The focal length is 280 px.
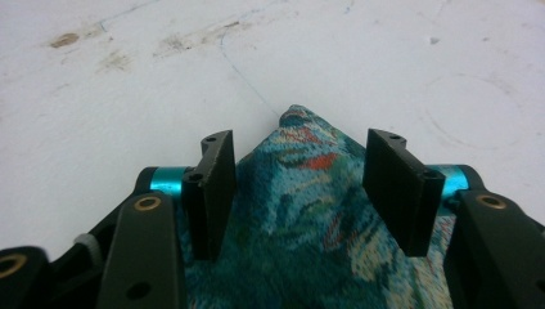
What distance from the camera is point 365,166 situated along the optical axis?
3.87 inches

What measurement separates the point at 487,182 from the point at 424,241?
7.5cm

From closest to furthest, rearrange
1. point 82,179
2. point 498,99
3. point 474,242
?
1. point 474,242
2. point 82,179
3. point 498,99

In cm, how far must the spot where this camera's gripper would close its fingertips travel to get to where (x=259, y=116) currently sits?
4.5

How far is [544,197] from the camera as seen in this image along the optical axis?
0.12m

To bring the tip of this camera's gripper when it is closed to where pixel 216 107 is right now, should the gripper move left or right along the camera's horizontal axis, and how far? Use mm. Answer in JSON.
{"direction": "left", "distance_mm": 38}

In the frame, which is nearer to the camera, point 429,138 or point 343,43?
point 429,138

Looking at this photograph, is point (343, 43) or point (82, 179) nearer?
point (82, 179)

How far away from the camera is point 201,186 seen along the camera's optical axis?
0.07m

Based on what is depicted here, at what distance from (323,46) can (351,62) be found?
21mm

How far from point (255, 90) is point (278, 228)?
88 mm

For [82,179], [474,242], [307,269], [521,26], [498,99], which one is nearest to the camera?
[474,242]

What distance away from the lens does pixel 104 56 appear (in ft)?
0.56

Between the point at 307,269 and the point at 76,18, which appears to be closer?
the point at 307,269

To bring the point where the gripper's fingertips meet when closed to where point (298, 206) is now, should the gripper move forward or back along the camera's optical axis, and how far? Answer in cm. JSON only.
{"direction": "back", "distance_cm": 2.1}

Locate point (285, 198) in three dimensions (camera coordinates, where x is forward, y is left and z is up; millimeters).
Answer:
(92, -5, -15)

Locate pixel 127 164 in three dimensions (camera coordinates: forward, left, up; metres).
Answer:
(0.132, 0.068, -0.005)

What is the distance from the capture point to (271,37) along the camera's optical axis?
0.18 metres

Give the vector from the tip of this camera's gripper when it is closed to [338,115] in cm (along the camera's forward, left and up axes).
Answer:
(3.2, -2.6, 2.7)

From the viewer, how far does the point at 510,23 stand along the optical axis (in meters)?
0.18

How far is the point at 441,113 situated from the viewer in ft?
0.47

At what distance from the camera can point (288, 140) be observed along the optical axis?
0.329 feet

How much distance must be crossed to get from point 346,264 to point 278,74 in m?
0.11

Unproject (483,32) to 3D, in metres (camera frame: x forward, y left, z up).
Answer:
(0.177, -0.135, 0.077)

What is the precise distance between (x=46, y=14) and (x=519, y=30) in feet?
1.03

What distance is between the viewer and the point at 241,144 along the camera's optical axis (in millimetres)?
136
